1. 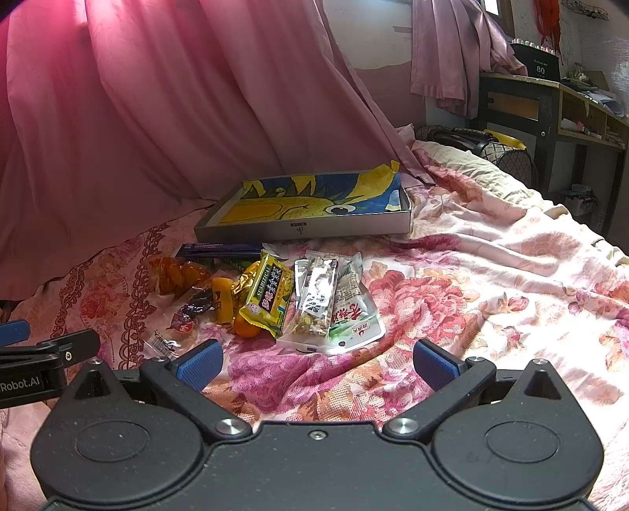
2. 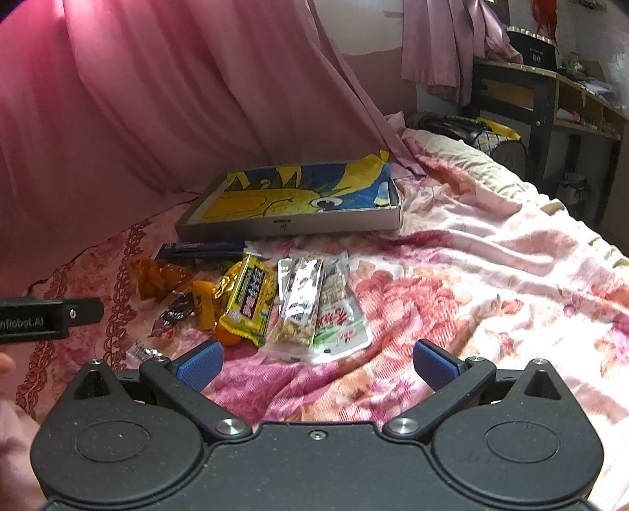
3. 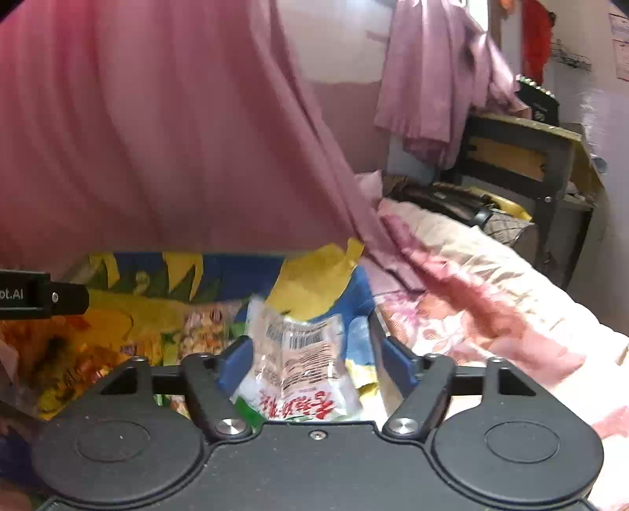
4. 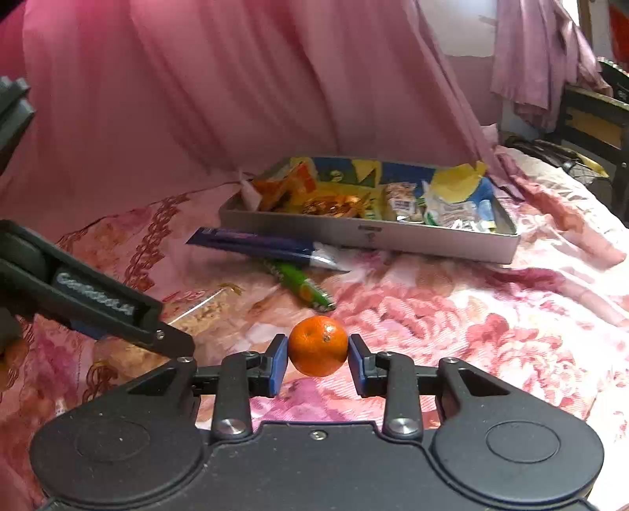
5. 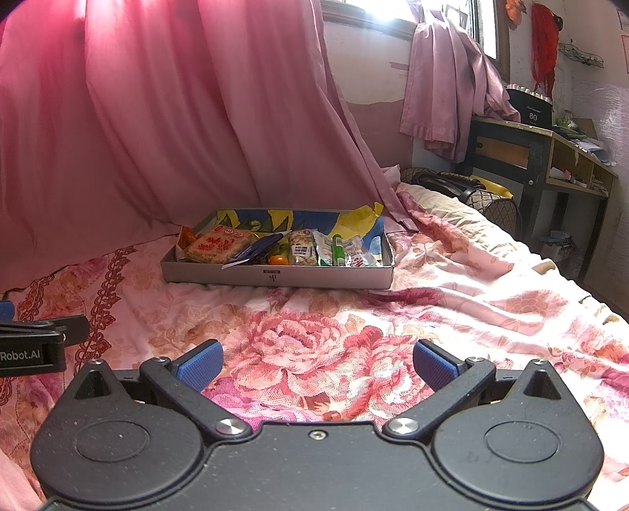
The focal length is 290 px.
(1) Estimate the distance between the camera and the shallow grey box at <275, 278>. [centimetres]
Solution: 40.9
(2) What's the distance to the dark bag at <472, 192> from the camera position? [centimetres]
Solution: 62.9
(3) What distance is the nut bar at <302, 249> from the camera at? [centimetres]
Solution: 44.8
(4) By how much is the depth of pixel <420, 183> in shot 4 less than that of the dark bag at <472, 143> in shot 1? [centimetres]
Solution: 15.2
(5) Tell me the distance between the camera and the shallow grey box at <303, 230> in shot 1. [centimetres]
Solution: 44.0
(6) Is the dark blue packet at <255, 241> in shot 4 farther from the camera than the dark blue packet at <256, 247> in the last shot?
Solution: no
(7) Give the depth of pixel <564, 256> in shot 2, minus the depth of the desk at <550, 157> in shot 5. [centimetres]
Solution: -29.0
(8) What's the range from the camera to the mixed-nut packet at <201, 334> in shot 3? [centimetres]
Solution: 20.7
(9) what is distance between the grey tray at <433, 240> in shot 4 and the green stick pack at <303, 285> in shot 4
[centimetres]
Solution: 14.3
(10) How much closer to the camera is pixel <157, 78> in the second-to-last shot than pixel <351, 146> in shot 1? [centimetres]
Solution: 26.5
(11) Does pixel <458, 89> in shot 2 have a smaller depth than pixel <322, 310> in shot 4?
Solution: no
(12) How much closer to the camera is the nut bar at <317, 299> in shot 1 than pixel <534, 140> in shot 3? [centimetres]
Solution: 16.8
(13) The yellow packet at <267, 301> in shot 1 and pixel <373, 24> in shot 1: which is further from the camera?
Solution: pixel <373, 24> in shot 1
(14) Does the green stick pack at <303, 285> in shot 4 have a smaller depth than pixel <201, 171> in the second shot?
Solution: yes
